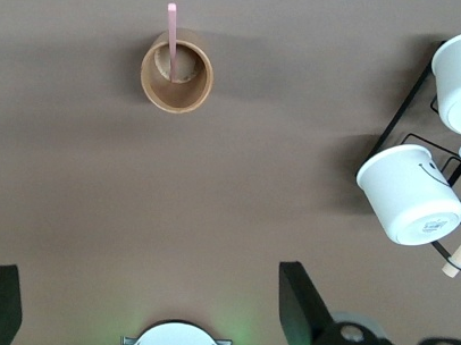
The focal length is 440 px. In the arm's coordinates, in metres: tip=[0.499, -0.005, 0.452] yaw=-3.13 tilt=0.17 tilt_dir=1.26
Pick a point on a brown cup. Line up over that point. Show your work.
Brown cup: at (182, 95)
Spot straight below the gripper: (186, 64)
Gap right in the image ≈ -0.004 m
Gap up in the image ≈ -0.029 m
Image right, in the arm's axes = (cos(yaw), sin(yaw)) = (cos(-3.13), sin(-3.13)) = (-1.000, -0.012)
Image up, in the arm's axes = (-sin(yaw), cos(yaw)) = (0.012, -1.000)
Move = gap right × image right + gap up × image up = -0.004 × (-1.000, -0.012) + (-0.029) × (0.012, -1.000) = (0.004, 0.029) m
Goal = tip + move = (0.499, -0.005) + (0.004, 0.029) = (0.503, 0.024) m
Length of the move = √(0.004² + 0.029²) = 0.029 m
Lined up before the move (within 0.02 m)? 0.029 ≥ 0.02, so no
